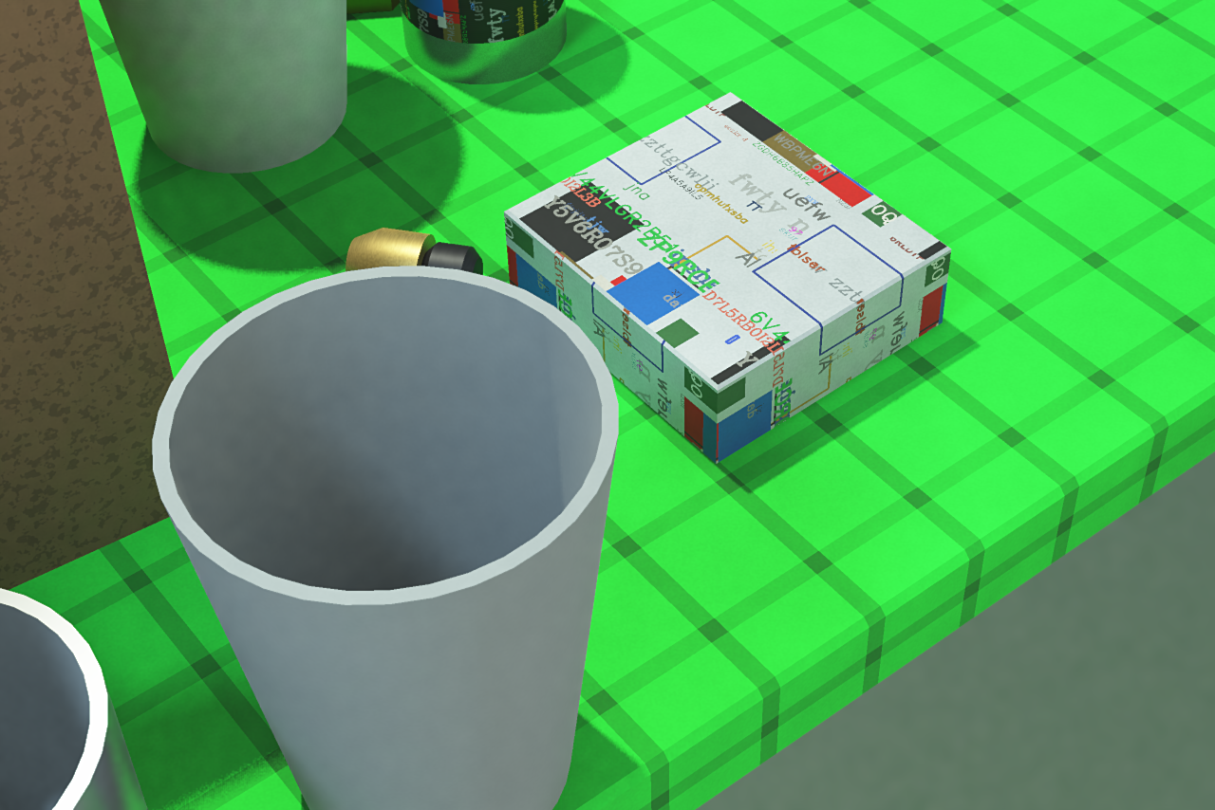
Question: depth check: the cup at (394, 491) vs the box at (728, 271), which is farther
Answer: the box

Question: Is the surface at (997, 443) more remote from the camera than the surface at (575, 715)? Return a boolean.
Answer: true

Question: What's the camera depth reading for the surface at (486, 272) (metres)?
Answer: 0.560 meters

